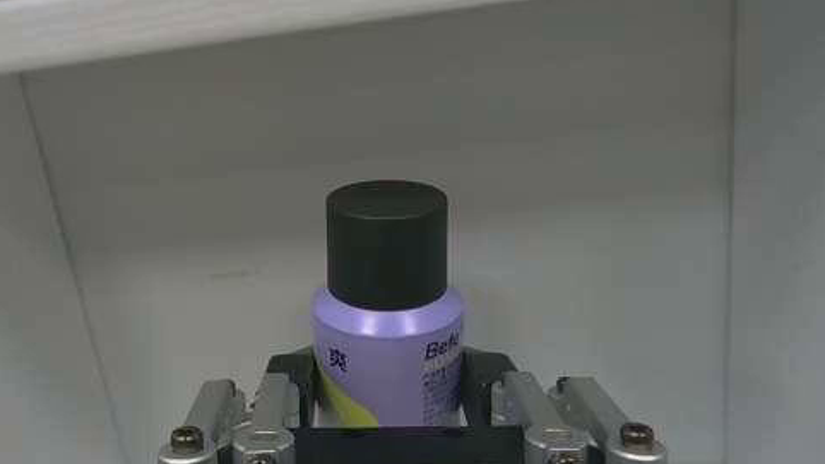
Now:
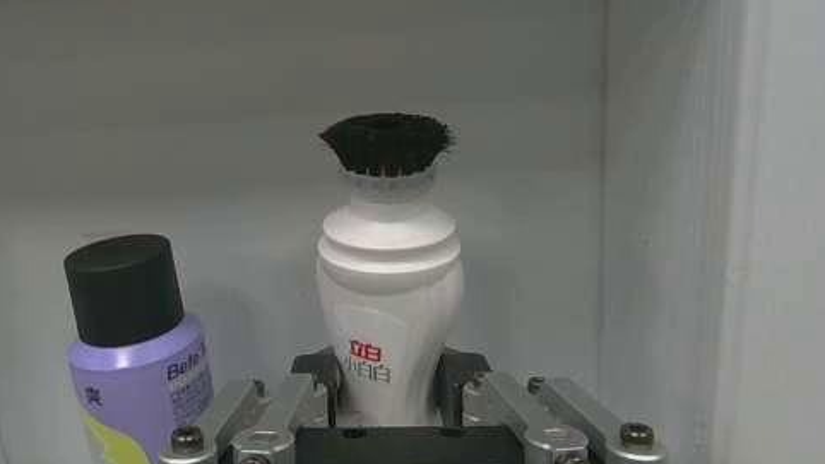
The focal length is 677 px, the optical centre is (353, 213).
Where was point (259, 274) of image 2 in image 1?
hidden
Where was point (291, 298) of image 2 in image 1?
hidden
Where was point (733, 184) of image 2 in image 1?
out of view
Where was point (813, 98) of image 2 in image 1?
out of view
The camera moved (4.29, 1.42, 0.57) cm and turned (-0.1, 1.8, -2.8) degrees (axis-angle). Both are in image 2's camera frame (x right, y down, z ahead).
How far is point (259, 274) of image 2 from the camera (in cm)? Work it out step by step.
Match in image 1: hidden, so can't triangulate
Estimated depth ≈ 25.8 cm
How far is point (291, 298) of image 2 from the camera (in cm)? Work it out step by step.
Match in image 1: hidden, so can't triangulate
Estimated depth ≈ 26.1 cm
